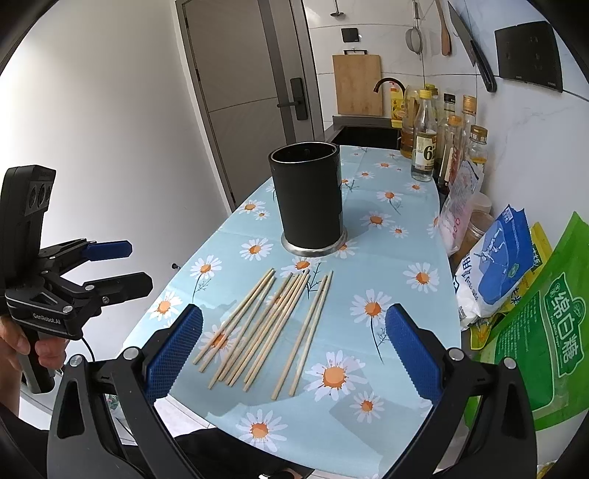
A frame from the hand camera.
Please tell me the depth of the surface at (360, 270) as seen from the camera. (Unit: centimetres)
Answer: Somewhere near 33.3 centimetres.
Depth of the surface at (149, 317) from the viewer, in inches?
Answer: Depth: 12.5 inches.
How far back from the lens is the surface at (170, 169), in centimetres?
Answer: Estimated at 136.9 centimetres.
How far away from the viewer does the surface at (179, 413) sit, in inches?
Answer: About 7.7 inches from the camera.
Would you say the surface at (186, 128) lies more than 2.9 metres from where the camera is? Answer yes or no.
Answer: No
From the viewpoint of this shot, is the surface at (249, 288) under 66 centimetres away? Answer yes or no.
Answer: Yes
